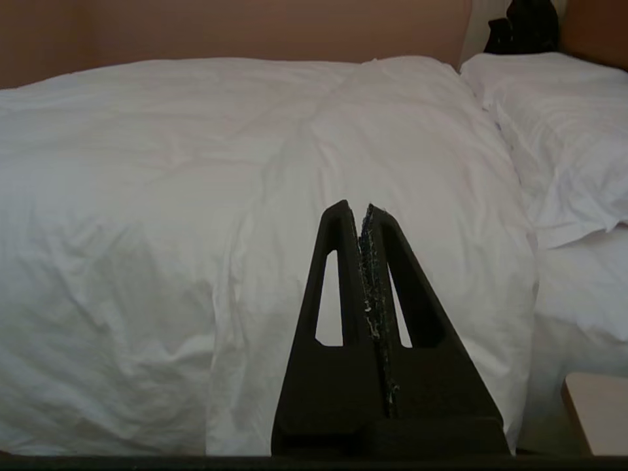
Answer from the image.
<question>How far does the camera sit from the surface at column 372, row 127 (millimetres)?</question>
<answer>about 740 mm</answer>
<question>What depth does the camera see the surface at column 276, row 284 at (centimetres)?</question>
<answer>about 49.8 cm</answer>
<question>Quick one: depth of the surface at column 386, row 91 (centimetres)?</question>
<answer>about 102.2 cm</answer>
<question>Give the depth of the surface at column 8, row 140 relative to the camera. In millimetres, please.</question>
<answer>about 848 mm</answer>
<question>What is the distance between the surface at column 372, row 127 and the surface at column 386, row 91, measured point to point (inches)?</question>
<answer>about 13.1 in</answer>
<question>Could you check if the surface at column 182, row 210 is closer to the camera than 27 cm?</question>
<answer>no</answer>
